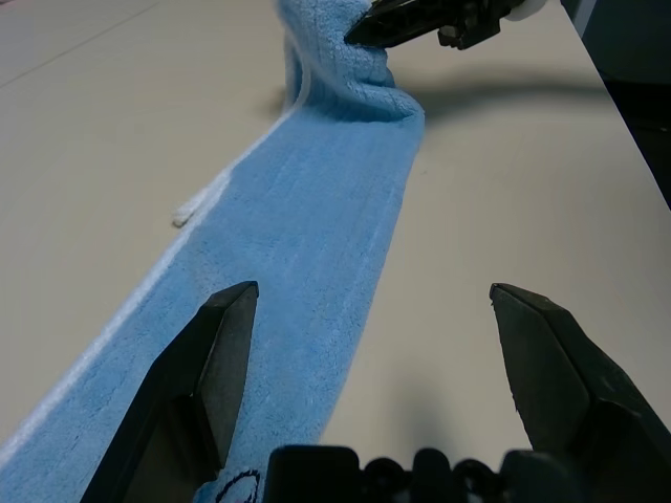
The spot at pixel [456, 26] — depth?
Approximately 28.9 cm
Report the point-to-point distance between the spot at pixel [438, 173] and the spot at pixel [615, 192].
Approximately 11.7 cm
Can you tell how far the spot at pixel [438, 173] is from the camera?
Approximately 29.3 cm
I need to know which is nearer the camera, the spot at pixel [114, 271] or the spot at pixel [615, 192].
The spot at pixel [114, 271]
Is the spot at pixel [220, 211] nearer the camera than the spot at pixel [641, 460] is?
No
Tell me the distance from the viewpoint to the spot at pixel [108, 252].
Approximately 23.9 cm
